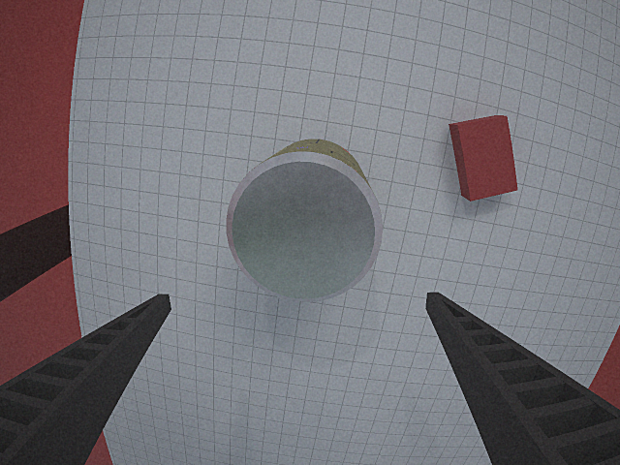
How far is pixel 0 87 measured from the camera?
1.087 metres

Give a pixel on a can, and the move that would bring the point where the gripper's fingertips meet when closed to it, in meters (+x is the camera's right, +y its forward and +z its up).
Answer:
(305, 223), offset (0.004, 0.024, 0.032)

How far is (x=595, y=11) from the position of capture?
0.218 meters

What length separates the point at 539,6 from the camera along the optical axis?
22.4cm

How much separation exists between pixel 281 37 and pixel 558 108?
8.64 inches

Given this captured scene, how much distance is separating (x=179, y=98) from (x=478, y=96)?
0.726 ft

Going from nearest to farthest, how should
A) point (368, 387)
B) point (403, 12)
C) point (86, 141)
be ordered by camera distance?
point (403, 12)
point (86, 141)
point (368, 387)

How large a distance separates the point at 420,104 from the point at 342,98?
0.185 feet

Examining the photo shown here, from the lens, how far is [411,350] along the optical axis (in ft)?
1.036

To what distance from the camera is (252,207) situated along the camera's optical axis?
0.172 metres

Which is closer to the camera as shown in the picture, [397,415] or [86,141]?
[86,141]

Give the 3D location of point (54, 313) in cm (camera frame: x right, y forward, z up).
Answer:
(-108.4, 135.8, -34.1)

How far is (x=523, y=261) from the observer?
0.286m

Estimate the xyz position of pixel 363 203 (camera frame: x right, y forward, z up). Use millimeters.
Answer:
(24, 169, 13)

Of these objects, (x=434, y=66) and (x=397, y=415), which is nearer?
(x=434, y=66)

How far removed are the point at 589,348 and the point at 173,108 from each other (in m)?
0.445

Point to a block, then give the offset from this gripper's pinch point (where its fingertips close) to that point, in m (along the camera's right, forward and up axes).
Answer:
(483, 157), offset (0.126, 0.095, 0.080)

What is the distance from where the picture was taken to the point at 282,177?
0.168 m

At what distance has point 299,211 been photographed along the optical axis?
172mm
